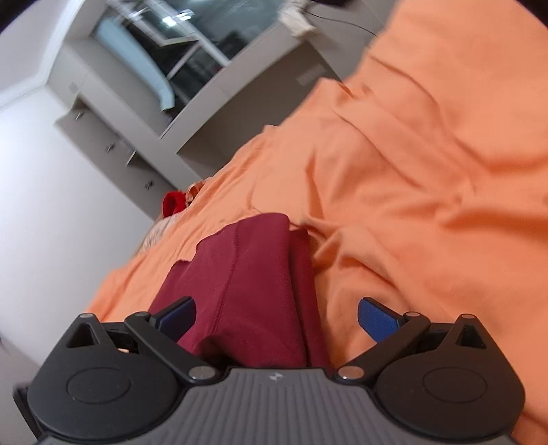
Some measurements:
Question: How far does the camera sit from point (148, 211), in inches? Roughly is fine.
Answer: Around 83 inches.

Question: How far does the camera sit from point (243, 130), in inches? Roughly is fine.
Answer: Around 87 inches.

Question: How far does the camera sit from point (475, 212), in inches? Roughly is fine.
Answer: Around 5 inches.

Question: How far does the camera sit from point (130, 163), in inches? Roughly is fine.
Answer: Around 82 inches.

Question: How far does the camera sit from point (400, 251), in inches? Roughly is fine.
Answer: Around 6 inches.

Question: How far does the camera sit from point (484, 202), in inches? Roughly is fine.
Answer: Around 5 inches.

